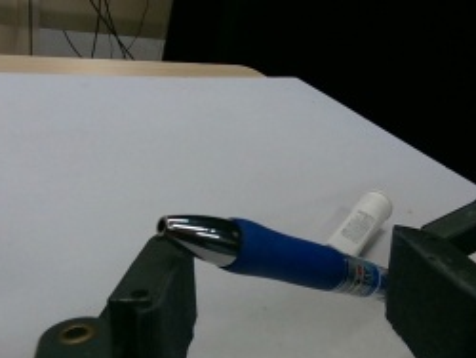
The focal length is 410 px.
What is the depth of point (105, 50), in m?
1.624
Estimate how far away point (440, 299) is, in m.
0.080
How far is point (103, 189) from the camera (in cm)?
25.5
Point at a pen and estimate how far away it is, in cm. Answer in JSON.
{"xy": [288, 259], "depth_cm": 10.2}
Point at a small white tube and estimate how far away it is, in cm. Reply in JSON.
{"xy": [360, 221], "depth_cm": 27.3}
